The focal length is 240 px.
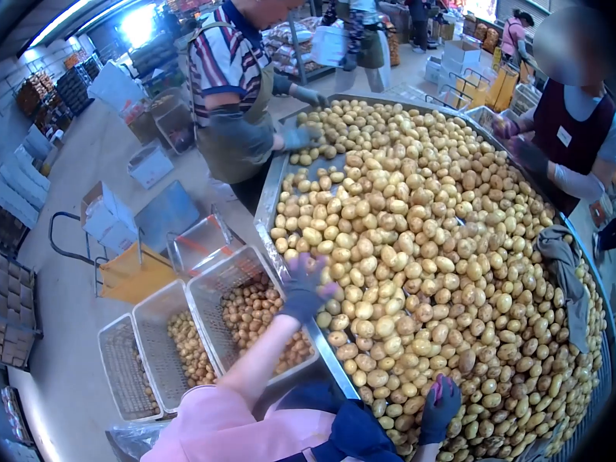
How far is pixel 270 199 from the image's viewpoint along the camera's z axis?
0.72 m

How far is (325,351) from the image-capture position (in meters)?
0.47

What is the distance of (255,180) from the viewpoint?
3.217ft

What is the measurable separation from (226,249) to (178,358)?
66.9cm

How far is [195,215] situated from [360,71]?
166.6 centimetres

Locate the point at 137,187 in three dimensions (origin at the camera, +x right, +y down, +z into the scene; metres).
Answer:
(-1.761, -0.449, 1.970)

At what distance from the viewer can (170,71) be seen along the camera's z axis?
5.302 feet

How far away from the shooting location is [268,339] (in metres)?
0.40

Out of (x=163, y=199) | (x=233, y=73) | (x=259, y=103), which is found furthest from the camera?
(x=163, y=199)

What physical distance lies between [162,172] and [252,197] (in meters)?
1.56

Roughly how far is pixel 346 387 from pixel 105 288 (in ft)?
3.67

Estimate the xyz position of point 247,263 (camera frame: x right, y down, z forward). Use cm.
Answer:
(-26.6, 14.6, 102.5)

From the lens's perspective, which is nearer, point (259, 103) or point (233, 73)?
point (233, 73)

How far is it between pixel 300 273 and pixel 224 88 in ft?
1.64

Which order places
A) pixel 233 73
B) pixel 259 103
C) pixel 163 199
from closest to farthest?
1. pixel 233 73
2. pixel 259 103
3. pixel 163 199

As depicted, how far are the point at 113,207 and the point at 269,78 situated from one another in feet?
4.69

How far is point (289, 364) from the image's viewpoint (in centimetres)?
89.3

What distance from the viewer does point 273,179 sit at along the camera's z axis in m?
0.76

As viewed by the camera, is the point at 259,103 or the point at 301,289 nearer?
the point at 301,289

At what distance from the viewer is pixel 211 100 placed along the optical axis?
52.8cm

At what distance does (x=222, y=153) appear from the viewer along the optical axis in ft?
2.34

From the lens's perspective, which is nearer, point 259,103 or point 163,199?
point 259,103

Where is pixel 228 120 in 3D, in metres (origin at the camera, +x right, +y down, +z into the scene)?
(-0.217, -0.304, 0.577)
